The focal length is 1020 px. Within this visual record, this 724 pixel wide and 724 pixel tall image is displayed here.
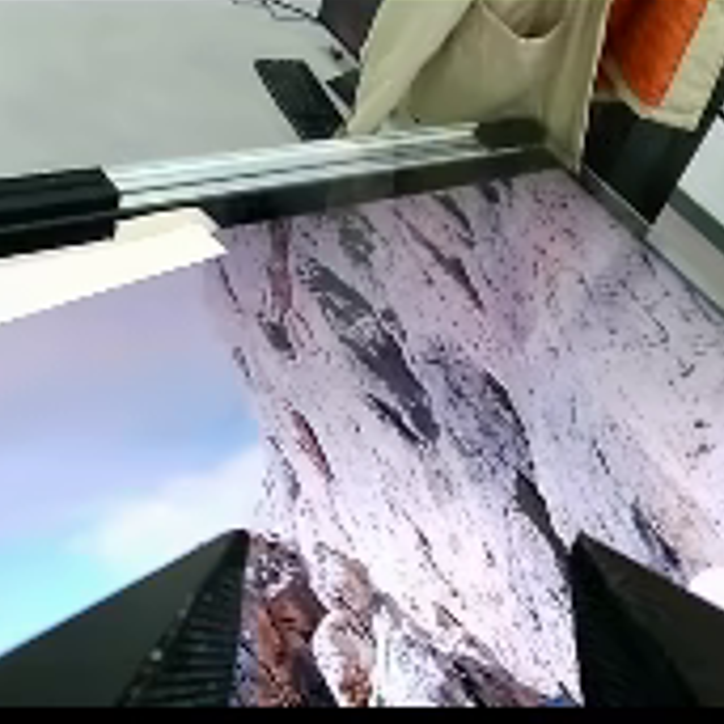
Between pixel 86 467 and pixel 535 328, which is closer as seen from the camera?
pixel 86 467

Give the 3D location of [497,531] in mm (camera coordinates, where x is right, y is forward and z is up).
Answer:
(75, 566, -94)

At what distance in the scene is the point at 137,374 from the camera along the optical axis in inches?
22.38

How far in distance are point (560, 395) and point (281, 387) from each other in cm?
19.4

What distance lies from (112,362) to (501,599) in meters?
0.25

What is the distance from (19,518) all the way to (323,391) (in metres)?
0.20

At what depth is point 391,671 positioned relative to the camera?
1.571 ft

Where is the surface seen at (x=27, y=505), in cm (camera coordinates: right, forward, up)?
(-16.0, 48.5, -6.9)

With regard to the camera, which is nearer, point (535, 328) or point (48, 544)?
point (48, 544)

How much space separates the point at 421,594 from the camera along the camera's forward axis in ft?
1.70

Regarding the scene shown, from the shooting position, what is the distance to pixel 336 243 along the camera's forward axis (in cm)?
71.8

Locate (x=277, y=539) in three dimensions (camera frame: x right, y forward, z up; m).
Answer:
(-0.043, 0.515, -0.090)

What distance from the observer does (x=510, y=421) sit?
63.8 centimetres

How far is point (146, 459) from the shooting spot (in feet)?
1.73

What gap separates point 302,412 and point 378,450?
0.05 m

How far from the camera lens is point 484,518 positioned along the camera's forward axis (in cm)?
57.0

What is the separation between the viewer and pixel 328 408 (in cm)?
59.5

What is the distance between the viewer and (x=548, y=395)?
667mm

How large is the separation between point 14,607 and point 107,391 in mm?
143

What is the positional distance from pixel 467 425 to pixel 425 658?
0.17m
